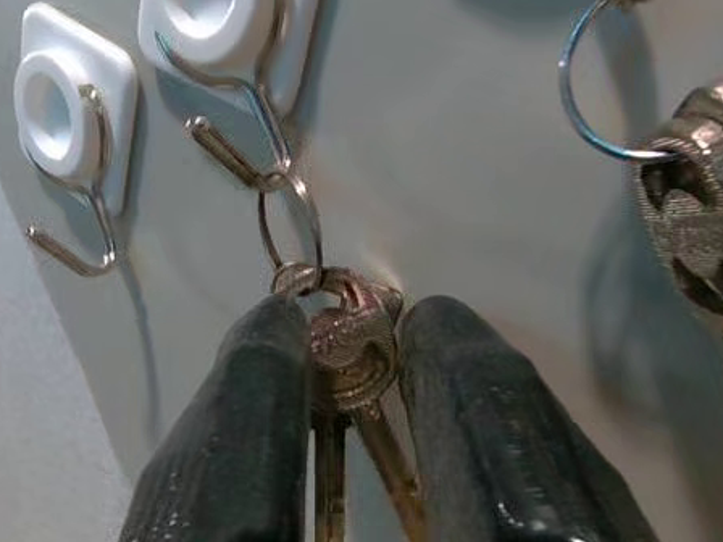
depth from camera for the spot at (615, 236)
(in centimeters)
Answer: Close to 8.7 centimeters.
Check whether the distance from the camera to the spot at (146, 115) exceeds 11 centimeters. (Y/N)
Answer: Y.
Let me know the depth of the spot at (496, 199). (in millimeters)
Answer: Maybe 96 millimeters.
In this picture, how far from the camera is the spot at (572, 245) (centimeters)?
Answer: Its depth is about 9.1 centimeters.
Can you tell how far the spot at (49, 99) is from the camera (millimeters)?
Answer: I'd estimate 148 millimeters.
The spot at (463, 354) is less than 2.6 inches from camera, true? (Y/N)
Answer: N.
